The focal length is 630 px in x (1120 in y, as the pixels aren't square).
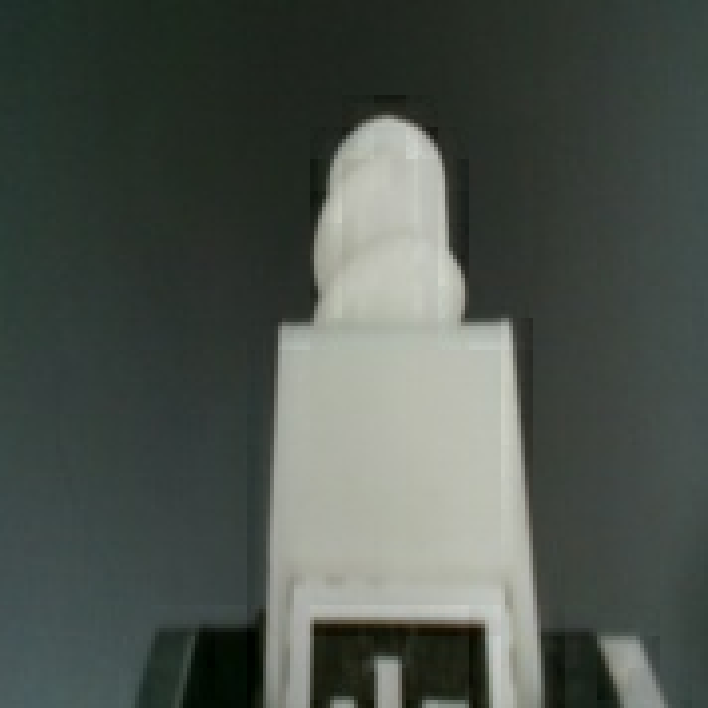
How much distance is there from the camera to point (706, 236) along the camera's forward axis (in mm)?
186

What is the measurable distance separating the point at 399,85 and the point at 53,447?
11.3 cm

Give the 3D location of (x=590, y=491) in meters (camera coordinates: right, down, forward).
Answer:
(0.068, 0.022, 0.183)

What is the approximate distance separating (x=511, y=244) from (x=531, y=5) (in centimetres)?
4.0

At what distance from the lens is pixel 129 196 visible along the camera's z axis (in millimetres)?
177

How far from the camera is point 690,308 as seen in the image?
7.30 inches

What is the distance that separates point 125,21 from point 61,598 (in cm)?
9.2

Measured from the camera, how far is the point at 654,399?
184 millimetres

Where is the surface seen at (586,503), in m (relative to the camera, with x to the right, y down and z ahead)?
(0.067, 0.024, 0.183)

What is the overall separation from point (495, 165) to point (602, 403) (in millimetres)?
50

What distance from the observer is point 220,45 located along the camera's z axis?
17.9 centimetres

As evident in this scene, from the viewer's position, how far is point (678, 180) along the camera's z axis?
186mm

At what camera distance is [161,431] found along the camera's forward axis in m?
0.176

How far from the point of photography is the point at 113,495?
175mm

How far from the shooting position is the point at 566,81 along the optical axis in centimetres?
18.5

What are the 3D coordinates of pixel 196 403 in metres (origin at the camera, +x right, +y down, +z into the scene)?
(-0.044, 0.008, 0.177)

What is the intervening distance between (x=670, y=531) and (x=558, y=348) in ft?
0.144
